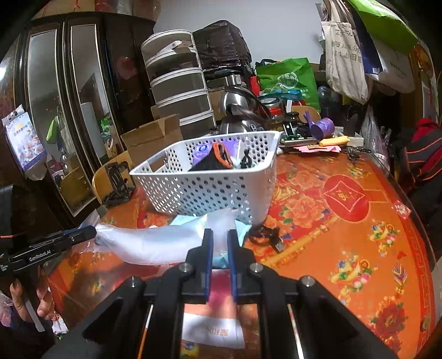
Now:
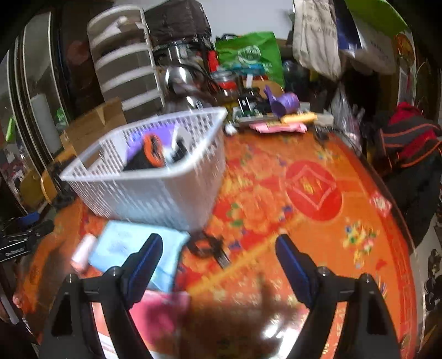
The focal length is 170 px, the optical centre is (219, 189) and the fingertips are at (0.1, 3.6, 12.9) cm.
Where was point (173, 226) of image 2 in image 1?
[239, 219]
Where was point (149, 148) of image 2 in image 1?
[219, 155]
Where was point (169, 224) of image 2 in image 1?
[235, 218]
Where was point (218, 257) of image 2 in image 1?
[275, 243]
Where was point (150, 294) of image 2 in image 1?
[218, 271]
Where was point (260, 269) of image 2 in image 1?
[307, 253]
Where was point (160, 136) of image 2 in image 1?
[228, 147]
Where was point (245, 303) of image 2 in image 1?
[296, 279]
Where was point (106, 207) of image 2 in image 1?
[173, 203]
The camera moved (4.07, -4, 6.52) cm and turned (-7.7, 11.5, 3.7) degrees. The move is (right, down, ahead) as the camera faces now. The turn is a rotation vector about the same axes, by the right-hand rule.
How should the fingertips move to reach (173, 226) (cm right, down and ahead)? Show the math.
Match in image 1: (239, 219)
Lens distortion: small
Corrected for the turn = (239, 219) rotated by (7.7, -11.5, -3.7) degrees = (206, 195)
Disparity in x = 206 - 173 = 33 px
Pixels from centre = 206 - 219 = -13 px
Depth = (focal length * move right - pixels from centre * move ahead) / disparity = (170 * 4.07 - (-13) * 6.52) / 33 = (691.9 - (-84.76)) / 33 = 776.66 / 33 = 23.5 cm
Right of the camera ~ -6.6 cm
Down from the camera ~ 5.2 cm
From the fingertips = (right, down, depth) - fingertips = (-6.6, 5.2, 23.5) - (0.1, 3.6, 12.9) = (-6.7, 1.6, 10.6) cm
Is that point where the fingertips would close? no
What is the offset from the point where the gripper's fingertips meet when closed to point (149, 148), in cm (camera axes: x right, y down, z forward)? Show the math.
Match in image 1: (219, 155)
Lens distortion: too large to triangulate
Depth ~ 21.5 cm
Right of the camera ~ -9.6 cm
Down from the camera ~ -5.6 cm
From the fingertips = (right, down, depth) - fingertips = (-9.6, -5.6, 21.5) - (0.1, 3.6, 12.9) = (-9.7, -9.2, 8.6) cm
Is that point where the fingertips would close? no
